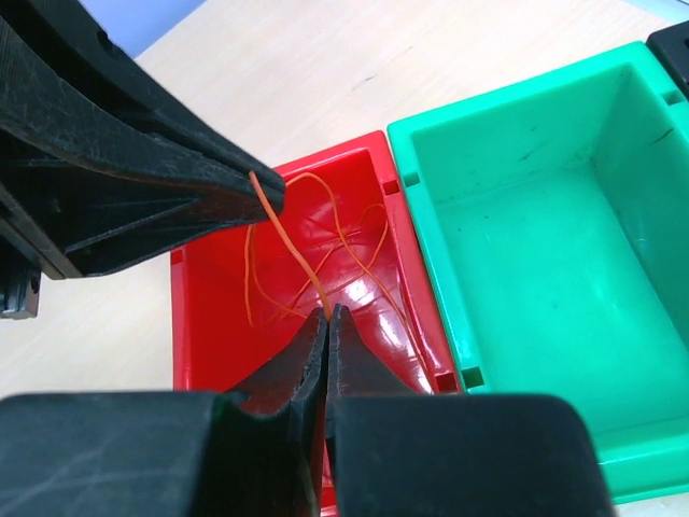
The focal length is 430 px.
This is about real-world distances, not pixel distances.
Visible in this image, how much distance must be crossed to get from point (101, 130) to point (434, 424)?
0.11m

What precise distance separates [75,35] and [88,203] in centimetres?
5.0

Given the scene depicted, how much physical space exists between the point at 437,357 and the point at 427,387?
0.07 metres

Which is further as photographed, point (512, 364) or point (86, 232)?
point (512, 364)

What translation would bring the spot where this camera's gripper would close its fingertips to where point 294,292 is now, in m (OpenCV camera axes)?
(-0.028, 0.000, 0.122)

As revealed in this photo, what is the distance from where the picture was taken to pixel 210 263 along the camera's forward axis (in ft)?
0.76

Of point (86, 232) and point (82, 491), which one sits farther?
point (86, 232)

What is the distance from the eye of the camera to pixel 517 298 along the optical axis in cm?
23.4

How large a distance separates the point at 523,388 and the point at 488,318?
0.04 metres

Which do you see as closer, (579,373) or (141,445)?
(141,445)

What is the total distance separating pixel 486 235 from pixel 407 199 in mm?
84

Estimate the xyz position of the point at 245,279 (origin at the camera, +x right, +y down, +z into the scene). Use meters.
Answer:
(-0.063, 0.011, 0.265)

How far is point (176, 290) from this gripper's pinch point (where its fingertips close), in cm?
9.5

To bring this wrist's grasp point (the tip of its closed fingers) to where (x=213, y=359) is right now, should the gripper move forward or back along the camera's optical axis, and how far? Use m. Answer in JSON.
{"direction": "forward", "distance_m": 0.058}

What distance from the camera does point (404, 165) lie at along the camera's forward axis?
0.20m

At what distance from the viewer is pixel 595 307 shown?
8.72 inches

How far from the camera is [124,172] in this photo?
0.369ft

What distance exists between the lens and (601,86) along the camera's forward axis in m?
0.20

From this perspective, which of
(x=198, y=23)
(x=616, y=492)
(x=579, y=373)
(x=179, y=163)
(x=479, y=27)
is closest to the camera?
(x=179, y=163)

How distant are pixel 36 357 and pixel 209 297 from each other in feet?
0.64

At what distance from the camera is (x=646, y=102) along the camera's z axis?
0.18 m

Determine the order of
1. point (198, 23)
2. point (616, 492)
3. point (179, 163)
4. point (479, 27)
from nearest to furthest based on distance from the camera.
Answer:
point (179, 163), point (616, 492), point (479, 27), point (198, 23)

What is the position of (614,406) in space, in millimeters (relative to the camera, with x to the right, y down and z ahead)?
(129, 70, 203)

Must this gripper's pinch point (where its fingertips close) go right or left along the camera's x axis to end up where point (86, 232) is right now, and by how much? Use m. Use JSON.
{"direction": "left", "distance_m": 0.079}

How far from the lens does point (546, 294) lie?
0.757 feet

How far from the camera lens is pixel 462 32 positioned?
12.57 inches

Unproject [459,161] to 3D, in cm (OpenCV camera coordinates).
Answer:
(6.0, -5.4, 22.7)
